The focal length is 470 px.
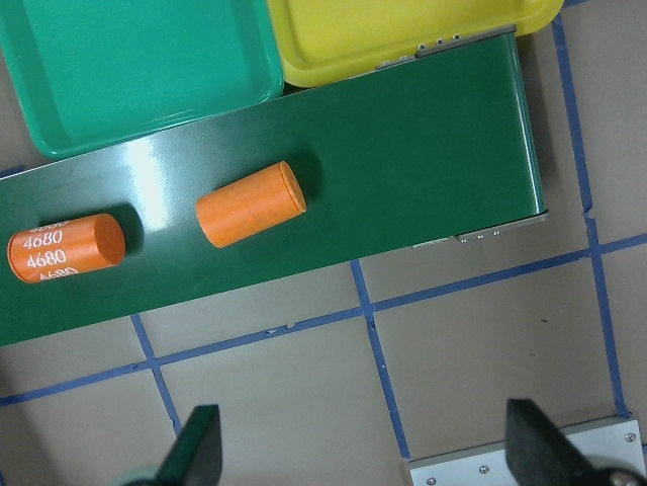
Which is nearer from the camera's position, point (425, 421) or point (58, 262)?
point (58, 262)

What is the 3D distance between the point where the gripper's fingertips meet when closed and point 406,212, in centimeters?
26.3

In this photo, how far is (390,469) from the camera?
1.777 feet

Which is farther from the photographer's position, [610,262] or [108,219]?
[610,262]

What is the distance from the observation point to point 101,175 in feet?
1.35

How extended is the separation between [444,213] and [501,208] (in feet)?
0.16

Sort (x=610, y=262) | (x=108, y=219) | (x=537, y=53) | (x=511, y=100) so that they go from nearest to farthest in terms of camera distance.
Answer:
(x=511, y=100) → (x=108, y=219) → (x=537, y=53) → (x=610, y=262)

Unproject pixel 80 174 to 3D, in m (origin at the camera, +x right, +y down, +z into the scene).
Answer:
(-0.215, -0.061, 0.413)

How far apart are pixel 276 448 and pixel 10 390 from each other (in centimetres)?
31.3

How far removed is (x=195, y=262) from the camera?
0.42 meters

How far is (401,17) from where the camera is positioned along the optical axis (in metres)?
0.43

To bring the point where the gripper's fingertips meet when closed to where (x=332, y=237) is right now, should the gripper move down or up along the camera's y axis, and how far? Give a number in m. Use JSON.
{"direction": "up", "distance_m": 0.064}

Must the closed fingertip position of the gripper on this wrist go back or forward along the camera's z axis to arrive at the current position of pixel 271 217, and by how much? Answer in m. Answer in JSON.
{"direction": "forward", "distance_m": 0.222}

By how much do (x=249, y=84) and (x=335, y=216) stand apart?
0.515 ft

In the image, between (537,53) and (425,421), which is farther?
(425,421)

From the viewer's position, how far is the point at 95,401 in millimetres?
536

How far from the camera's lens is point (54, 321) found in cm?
44.0

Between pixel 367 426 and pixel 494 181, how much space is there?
1.007ft

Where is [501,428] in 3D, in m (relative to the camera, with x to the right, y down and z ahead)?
(0.198, 0.206, 0.524)

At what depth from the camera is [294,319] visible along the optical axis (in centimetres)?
50.5

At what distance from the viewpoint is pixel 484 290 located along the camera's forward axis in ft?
1.60

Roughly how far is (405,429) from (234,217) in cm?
32.0

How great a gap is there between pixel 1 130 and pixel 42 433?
0.35 m

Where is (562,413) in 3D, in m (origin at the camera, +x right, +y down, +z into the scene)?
(0.263, 0.187, 0.517)

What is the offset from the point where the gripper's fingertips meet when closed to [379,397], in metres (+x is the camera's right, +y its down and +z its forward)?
(0.049, 0.112, 0.361)

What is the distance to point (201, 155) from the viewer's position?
40.4 centimetres

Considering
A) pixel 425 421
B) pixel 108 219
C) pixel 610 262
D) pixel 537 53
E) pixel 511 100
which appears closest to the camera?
pixel 511 100
